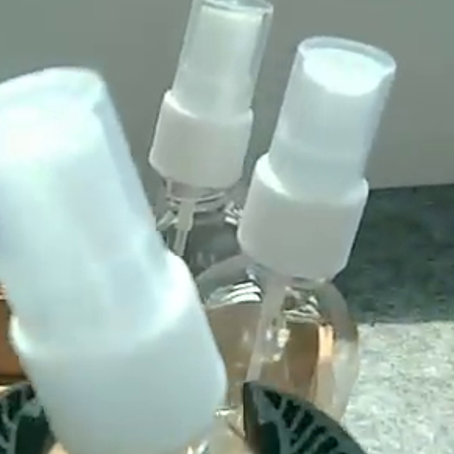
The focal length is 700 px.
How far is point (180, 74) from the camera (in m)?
0.161
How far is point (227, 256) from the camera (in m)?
0.177
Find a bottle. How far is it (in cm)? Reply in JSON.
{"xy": [203, 119], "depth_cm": 15.9}
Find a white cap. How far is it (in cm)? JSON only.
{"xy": [308, 192], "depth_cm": 12.9}
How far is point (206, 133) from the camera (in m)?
0.160
